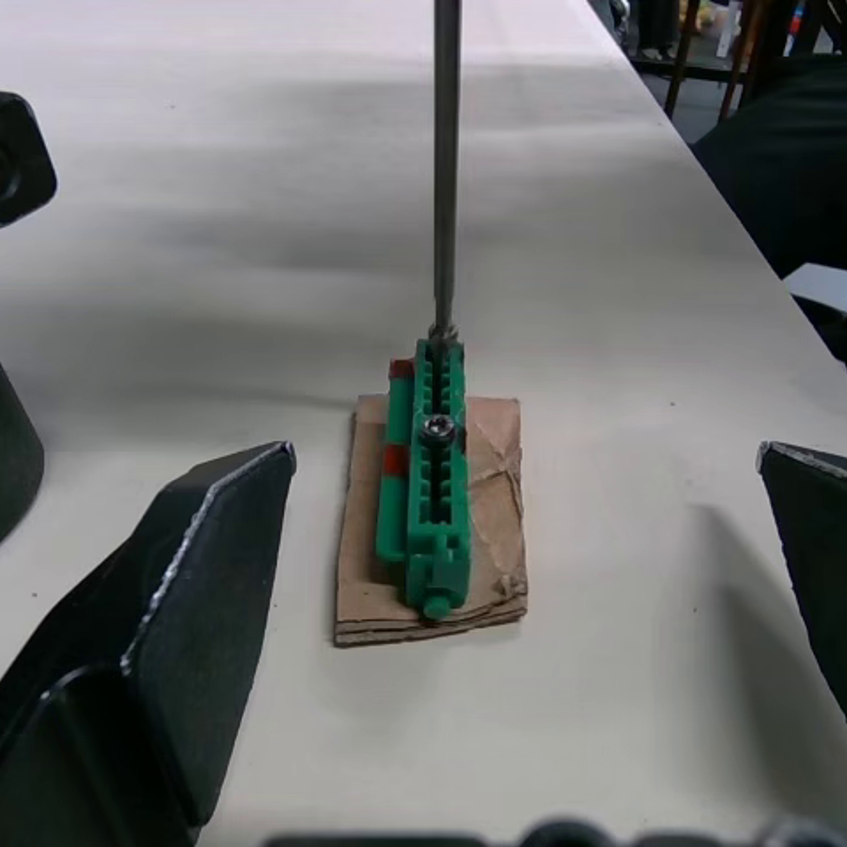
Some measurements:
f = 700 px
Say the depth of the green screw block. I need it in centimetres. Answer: 9.5 cm
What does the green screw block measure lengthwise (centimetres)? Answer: 4.2 cm
